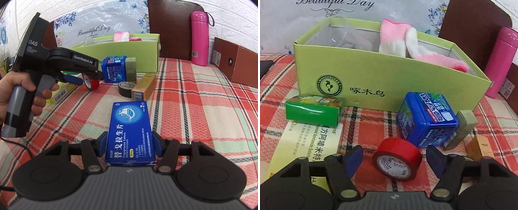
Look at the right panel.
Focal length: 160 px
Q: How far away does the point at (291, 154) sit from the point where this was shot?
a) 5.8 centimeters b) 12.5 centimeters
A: b
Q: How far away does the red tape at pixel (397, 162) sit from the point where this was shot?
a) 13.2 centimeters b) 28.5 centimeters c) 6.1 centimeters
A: a
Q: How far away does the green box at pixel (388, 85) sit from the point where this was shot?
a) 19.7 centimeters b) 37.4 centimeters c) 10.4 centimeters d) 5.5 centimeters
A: a
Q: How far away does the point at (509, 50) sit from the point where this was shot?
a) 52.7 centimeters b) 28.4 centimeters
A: b
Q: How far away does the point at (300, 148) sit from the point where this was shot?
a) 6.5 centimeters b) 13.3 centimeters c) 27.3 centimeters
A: b
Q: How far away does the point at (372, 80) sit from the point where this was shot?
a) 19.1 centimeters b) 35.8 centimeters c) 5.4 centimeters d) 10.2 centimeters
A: a
